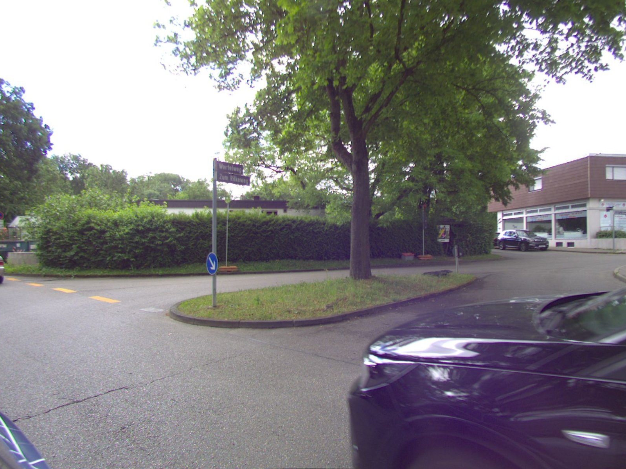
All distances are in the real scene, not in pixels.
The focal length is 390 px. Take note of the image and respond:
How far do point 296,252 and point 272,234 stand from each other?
157 cm

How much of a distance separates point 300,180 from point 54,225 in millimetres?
15332

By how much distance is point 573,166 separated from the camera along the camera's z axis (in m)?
31.2

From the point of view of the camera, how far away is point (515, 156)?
1210 cm

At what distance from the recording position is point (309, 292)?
8.92 m

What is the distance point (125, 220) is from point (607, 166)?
33.8 m

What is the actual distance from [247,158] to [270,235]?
10.9 metres

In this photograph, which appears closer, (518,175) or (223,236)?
(223,236)

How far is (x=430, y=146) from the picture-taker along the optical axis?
559 inches

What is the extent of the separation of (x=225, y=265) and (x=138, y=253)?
3775 mm

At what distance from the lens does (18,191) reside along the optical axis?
37.9 meters

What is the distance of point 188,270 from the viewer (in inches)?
685

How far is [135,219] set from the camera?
16.9m

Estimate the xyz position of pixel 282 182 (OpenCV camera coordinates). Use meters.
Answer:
(-2.43, -3.99, 30.61)

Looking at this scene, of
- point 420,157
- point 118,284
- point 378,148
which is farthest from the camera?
point 420,157

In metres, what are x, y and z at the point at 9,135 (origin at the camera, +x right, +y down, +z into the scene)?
(-28.00, -8.84, 36.01)

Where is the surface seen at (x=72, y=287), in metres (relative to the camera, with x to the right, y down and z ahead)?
(-7.88, 1.69, 12.80)

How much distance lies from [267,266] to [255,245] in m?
1.32

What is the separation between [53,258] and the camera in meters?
17.2

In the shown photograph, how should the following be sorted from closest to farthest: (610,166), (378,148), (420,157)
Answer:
(378,148)
(420,157)
(610,166)

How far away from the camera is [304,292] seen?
898 centimetres

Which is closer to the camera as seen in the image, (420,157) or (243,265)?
(420,157)

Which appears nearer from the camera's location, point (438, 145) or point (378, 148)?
point (378, 148)
